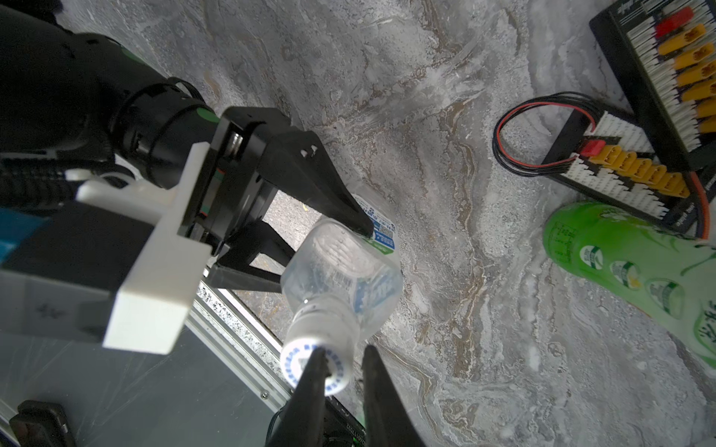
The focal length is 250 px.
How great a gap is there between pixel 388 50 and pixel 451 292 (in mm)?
253

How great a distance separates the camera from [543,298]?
284 millimetres

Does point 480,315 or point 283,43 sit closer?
point 283,43

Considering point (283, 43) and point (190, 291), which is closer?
point (190, 291)

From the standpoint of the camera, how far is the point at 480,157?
0.256 meters

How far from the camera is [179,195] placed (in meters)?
0.103

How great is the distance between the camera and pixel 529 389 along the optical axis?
1.032 feet

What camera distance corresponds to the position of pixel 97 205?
0.086m

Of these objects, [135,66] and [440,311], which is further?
[440,311]

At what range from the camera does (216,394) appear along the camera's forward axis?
372mm

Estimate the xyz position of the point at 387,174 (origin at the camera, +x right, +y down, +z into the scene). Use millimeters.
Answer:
(43, -45, 271)

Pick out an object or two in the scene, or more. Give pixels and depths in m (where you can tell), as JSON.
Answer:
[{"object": "short clear bottle", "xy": [340, 278]}, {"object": "whitish cap", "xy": [295, 362], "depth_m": 0.097}, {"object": "black connector board", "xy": [659, 77]}, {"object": "green bottle", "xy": [619, 270], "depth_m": 0.182}]

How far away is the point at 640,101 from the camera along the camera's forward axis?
20.8 cm

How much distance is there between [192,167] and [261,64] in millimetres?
190

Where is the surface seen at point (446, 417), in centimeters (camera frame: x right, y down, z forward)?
(13.5, 25.1, 33.9)

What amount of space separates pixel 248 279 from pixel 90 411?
1.646 feet

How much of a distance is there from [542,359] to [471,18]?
360 mm

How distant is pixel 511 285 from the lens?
28.5cm
